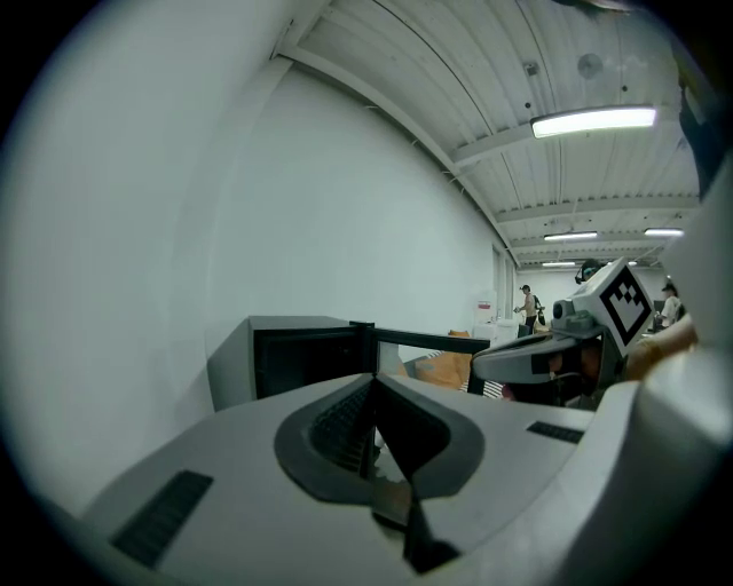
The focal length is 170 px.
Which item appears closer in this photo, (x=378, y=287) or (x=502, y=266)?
(x=378, y=287)

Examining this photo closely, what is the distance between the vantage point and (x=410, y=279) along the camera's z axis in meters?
1.346

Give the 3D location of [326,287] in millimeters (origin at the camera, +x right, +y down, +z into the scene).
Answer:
(-227, -14, 899)

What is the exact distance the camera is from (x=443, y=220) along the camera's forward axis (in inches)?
68.44

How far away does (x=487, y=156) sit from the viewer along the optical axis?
1.374 metres

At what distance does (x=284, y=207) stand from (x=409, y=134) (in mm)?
1558

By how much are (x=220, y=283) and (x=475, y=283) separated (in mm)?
2783

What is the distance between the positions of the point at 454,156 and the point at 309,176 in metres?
1.774

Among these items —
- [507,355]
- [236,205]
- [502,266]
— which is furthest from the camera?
[502,266]

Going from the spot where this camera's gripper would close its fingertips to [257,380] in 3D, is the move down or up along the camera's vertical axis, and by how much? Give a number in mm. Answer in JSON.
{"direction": "down", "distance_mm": 186}

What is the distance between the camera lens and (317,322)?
632 millimetres

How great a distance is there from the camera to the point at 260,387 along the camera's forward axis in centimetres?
38.2

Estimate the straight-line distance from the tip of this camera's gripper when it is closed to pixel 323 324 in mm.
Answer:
511

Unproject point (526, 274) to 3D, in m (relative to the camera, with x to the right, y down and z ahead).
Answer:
(4.773, -0.500, 4.230)

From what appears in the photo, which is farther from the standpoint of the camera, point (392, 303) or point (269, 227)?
point (392, 303)

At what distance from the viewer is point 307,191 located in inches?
31.94

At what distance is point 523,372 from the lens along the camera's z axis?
0.117 metres

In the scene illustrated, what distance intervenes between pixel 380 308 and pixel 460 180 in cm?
202.0

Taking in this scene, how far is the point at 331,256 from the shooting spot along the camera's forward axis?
3.000 feet

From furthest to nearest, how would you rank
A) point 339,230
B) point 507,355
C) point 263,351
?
point 339,230 → point 263,351 → point 507,355

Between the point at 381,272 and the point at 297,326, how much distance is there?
76.4cm

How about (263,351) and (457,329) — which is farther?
(457,329)

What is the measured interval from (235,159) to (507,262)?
19.074 ft

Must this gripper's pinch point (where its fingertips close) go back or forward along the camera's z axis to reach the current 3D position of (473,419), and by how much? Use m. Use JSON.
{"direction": "back", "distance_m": 0.058}

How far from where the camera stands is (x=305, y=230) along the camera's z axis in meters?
0.816

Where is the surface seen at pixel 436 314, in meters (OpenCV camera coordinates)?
(0.649, 0.231, 1.609)

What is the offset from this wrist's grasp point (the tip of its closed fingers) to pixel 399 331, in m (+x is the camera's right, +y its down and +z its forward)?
(0.085, 0.077, 0.429)
